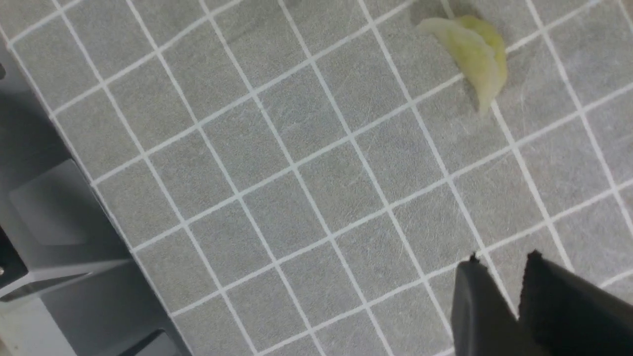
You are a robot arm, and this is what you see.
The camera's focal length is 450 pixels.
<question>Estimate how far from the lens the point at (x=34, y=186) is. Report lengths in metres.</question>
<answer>0.39 m</answer>
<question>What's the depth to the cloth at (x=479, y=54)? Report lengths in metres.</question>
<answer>0.23 m</answer>
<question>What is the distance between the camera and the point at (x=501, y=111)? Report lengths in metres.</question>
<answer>0.25 m</answer>
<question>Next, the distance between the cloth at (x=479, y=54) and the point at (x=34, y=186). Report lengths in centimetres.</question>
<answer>38 cm</answer>
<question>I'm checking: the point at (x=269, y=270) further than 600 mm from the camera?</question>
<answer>no</answer>
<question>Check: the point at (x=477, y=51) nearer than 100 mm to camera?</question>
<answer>no</answer>
